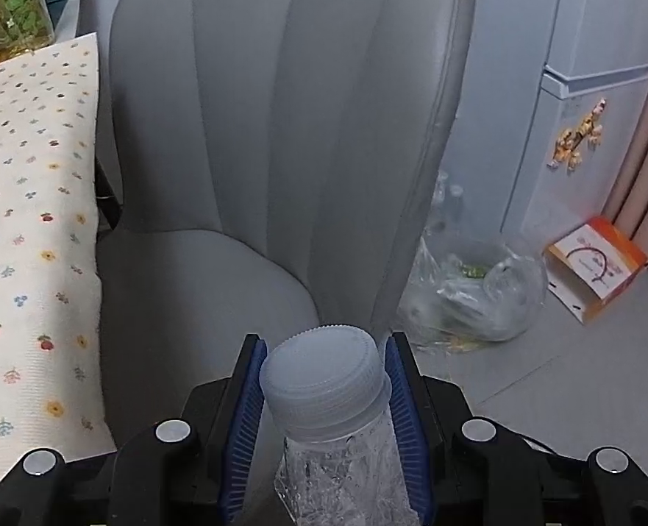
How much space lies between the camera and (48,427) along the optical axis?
144 millimetres

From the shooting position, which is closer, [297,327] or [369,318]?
[369,318]

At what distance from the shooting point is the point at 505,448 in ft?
0.237

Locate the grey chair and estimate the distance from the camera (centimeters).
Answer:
[293, 93], 45.3 centimeters

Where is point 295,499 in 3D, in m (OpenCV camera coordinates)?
(-0.008, 0.065, 0.111)

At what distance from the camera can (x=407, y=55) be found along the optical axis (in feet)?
0.968

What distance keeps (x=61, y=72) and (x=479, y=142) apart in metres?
0.858

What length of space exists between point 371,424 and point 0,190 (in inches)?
10.55

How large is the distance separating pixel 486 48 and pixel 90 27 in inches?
33.03

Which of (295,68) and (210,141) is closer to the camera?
(295,68)

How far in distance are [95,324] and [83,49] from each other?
1.132ft

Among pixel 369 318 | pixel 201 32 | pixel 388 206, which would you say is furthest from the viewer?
pixel 201 32

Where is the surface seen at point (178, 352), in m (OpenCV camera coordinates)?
(-0.168, 0.105, 0.500)

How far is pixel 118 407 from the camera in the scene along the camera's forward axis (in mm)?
447

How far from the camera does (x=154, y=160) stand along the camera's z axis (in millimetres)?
574

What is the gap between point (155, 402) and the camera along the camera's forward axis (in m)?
0.455

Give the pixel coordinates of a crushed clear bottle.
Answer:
[338, 438]

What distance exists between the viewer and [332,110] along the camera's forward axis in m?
0.415

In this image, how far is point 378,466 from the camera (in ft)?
0.389
